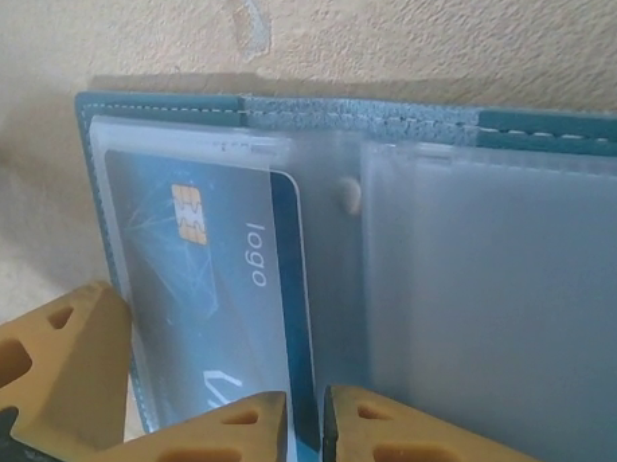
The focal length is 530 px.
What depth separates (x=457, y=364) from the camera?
0.080 metres

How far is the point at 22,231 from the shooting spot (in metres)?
0.189

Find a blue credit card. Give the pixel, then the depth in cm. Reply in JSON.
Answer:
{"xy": [215, 292], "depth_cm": 10.6}

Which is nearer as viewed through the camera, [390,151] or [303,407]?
[390,151]

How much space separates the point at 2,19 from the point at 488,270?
150mm

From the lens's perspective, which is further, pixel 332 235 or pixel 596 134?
pixel 332 235

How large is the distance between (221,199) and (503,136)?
0.051 meters

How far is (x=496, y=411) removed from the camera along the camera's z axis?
0.257 ft

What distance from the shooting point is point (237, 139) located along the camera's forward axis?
0.092 meters

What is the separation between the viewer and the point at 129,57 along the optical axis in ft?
0.380

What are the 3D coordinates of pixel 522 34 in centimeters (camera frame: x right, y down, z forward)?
(2.6, -2.4, 6.5)

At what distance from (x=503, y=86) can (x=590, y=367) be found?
1.49 inches

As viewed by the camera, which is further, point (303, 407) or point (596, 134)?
point (303, 407)

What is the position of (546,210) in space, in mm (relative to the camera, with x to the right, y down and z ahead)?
(29, -3, 65)

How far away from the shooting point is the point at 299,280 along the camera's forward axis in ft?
0.304

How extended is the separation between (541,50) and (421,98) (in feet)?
0.057

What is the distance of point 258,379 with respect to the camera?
0.107 m

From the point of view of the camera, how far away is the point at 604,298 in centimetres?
6.4
